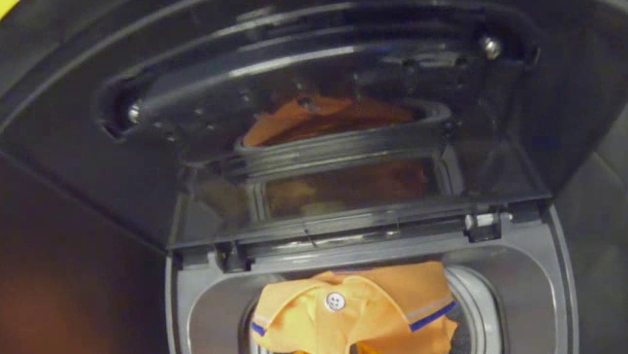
1. How far do you reckon the washer at (533, 329) is from the orange shirt at (346, 309)?
About 0.170 m, straight-line.
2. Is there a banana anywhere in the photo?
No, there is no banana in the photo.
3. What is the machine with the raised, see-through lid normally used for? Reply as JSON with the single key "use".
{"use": "washing clothes"}
4. camera to the orange shirt at (346, 309) distance pls
Around 0.134 m.
5. please estimate depth for the surface at (356, 200)
Roughly 0.204 m from the viewpoint.
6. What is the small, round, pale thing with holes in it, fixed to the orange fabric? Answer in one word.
Button
